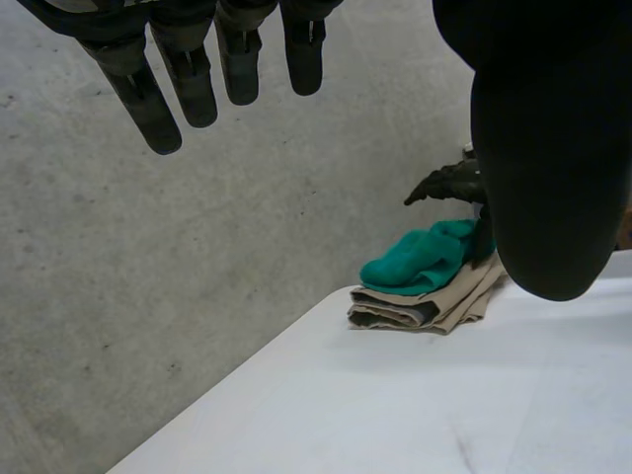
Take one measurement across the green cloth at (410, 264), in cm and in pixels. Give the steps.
True span ≈ 18.7 cm
Edges: (361, 280), (470, 245)
Apparent span = √((470 - 361)² + (280 - 245)²) = 114 px
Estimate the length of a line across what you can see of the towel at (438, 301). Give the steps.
True span ≈ 24.1 cm
Edges: (349, 324), (492, 288)
Apparent span = √((492 - 349)² + (324 - 288)²) = 147 px
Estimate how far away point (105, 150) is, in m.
0.666
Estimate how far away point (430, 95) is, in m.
1.516
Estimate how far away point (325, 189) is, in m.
1.024
